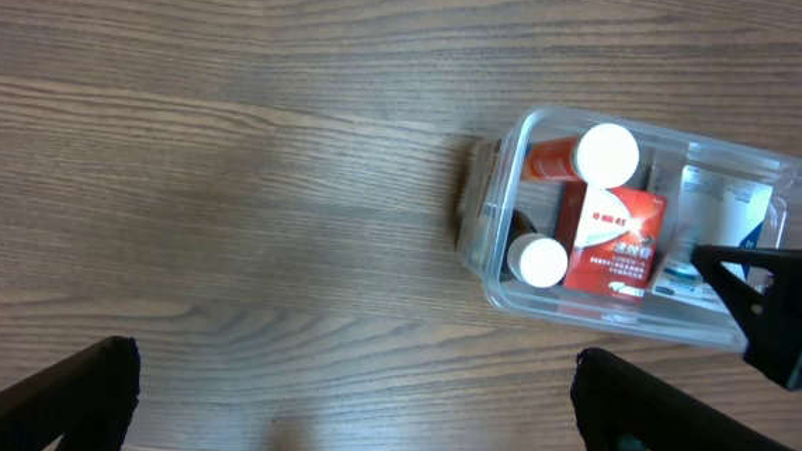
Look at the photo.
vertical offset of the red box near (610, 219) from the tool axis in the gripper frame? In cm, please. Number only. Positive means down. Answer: +9.5
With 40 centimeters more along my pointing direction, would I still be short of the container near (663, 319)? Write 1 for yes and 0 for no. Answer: 0
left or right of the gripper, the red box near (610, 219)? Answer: right
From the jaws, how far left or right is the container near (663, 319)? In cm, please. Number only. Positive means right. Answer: +22.7
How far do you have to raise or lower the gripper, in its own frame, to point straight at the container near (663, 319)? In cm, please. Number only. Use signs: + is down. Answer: +15.1
